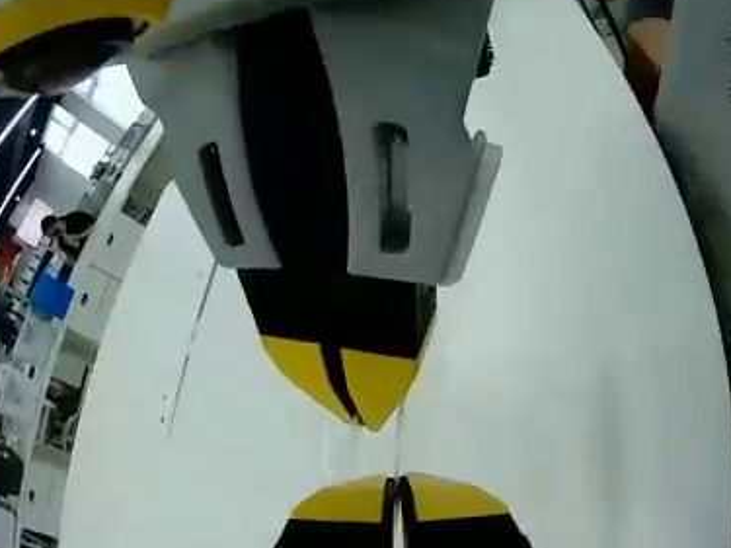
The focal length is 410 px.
Prompt: How far does the camera sit from the long white table seen at [595, 322]?
1) 13 in
2) 21 in
3) 32 in
4) 9 in
Response: 4

Prompt: please estimate depth for the surface at [642, 502]
No need to be exact.
Response: 6 in

Prompt: What depth would a depth sensor at the camera report for the surface at [78, 398]?
1) 132 in
2) 251 in
3) 69 in
Response: 1

Prompt: Does the camera see the surface at [533, 330] at a greater distance than the surface at [365, 106]?
1) No
2) Yes
Response: 2

Prompt: In this picture, how far from the camera is the surface at [422, 199]?
1) 6 in
2) 3 in
Response: 2

Prompt: Which of the surface at [221, 86] and the surface at [139, 346] is at the greater distance from the camera?
1) the surface at [139, 346]
2) the surface at [221, 86]
Response: 1

